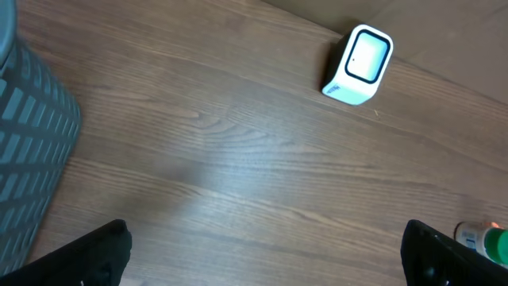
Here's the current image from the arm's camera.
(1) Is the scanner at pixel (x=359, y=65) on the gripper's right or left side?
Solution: right
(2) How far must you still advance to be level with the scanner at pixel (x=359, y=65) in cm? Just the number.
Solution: 41
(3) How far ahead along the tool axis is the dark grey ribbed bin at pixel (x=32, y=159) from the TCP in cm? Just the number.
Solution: 16
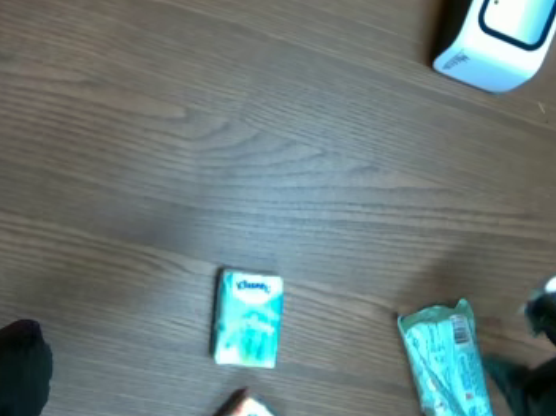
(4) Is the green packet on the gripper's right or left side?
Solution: right
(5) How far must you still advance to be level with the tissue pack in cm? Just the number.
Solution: 25
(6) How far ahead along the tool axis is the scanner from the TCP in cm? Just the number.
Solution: 41
